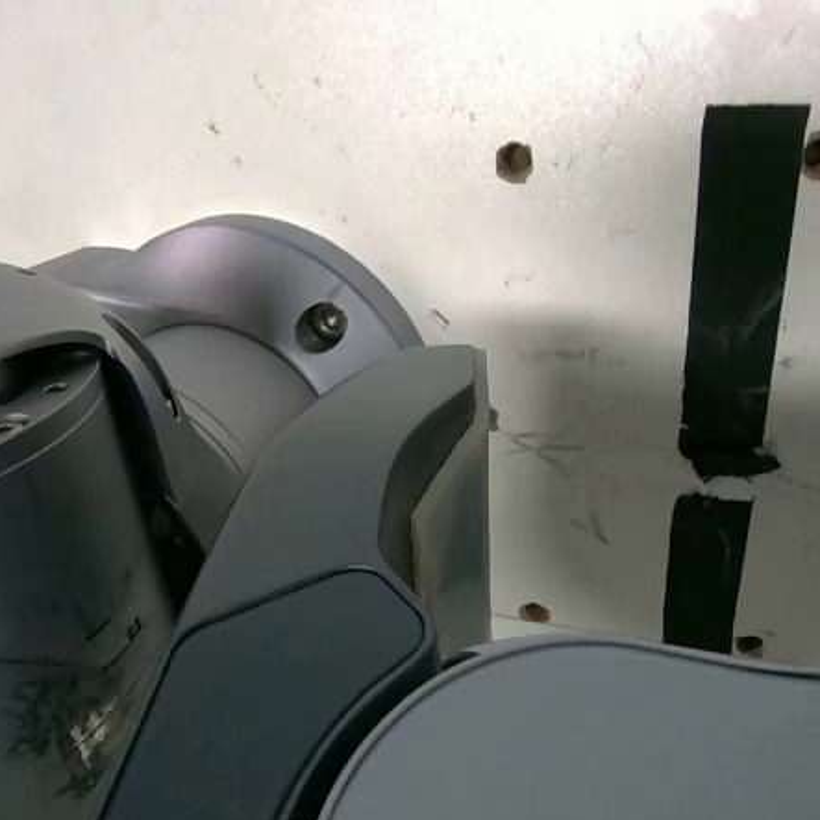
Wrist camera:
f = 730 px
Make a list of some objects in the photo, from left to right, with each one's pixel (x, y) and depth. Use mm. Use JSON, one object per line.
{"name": "black tape strip", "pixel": [708, 539], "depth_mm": 192}
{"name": "black tape strip", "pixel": [750, 163], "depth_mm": 145}

